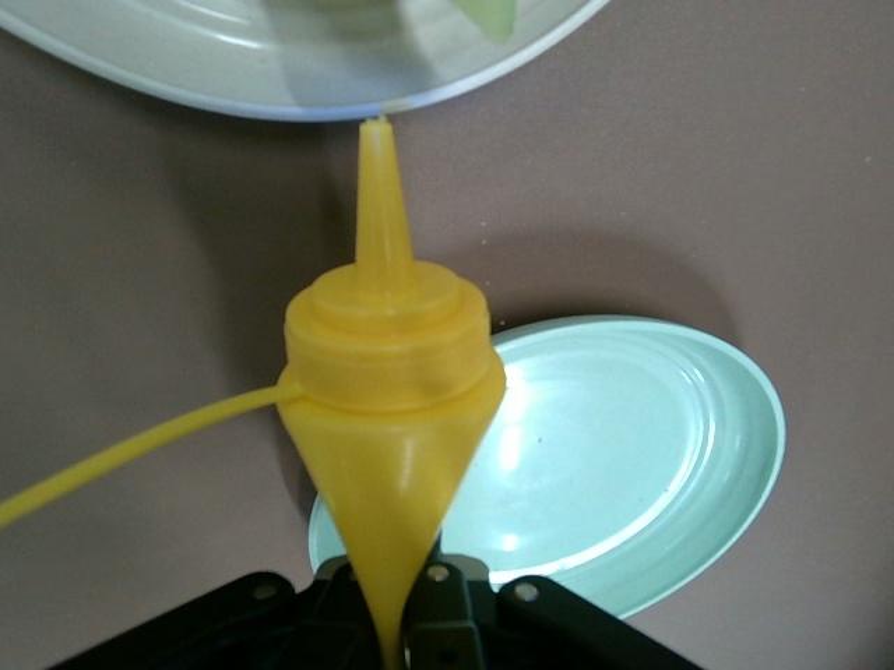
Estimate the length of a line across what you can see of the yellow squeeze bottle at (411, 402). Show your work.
Actual span: about 4.1 cm
Endpoints: (288, 358), (485, 430)
Span in the image = sqrt((485 - 288)^2 + (430 - 358)^2) = 210 px
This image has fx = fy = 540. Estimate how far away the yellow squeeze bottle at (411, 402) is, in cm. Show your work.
Distance = focal length * actual span / span in the image = 540 * 4.1 / 210 = 10.5 cm
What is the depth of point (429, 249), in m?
0.175
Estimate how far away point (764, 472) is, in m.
0.234
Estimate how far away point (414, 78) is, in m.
0.129
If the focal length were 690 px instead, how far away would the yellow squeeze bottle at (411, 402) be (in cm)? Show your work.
Distance = focal length * actual span / span in the image = 690 * 4.1 / 210 = 13.5 cm
